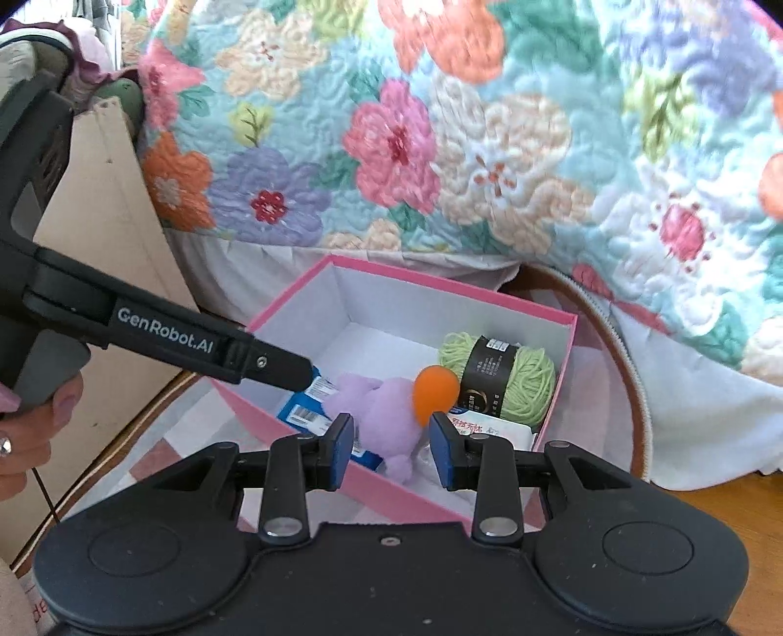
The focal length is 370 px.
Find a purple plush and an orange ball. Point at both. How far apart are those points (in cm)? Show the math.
Purple plush: at (381, 407), depth ≈ 32.5 cm
Orange ball: at (436, 387), depth ≈ 30.3 cm
Offset across the image ≈ 5.1 cm
Depth offset = 32.5 - 30.3 = 2.2 cm
Distance = sqrt(offset across the image^2 + depth offset^2) = sqrt(5.1^2 + 2.2^2) = 5.6 cm
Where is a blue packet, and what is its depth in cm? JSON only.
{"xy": [303, 411], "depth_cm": 36.4}
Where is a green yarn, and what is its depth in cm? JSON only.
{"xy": [531, 380], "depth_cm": 30.0}
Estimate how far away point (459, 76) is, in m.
0.217
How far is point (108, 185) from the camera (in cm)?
30.1
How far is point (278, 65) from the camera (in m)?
0.339
